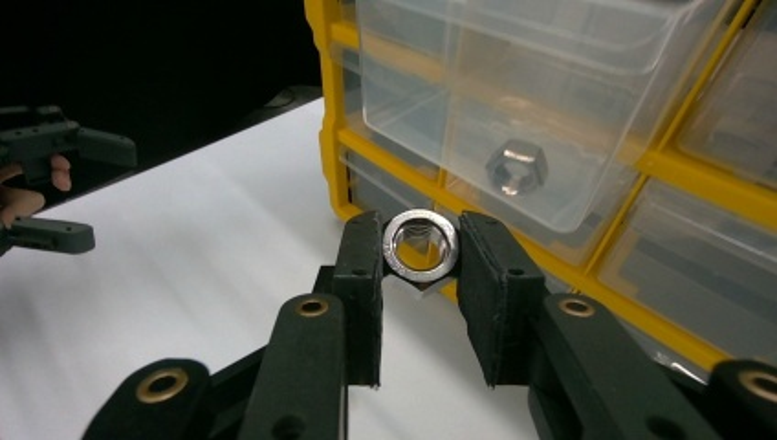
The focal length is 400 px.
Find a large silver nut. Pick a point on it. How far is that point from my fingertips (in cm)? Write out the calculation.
Where the fingertips would meet: pixel (419, 243), depth ≈ 11.2 cm
Large silver nut: pixel (515, 165), depth ≈ 14.9 cm
Forward = object depth − fingertip depth = 14.9 − 11.2 = 3.7 cm
Right of the fingertips ≈ 3.9 cm
Down from the fingertips ≈ -2.7 cm
Straight-line distance = √(forward² + right² + down²) = √(3.7² + 3.9² + (-2.7)²) = 6.0 cm
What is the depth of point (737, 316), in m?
0.199
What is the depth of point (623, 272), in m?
0.233
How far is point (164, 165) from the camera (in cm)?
52.1
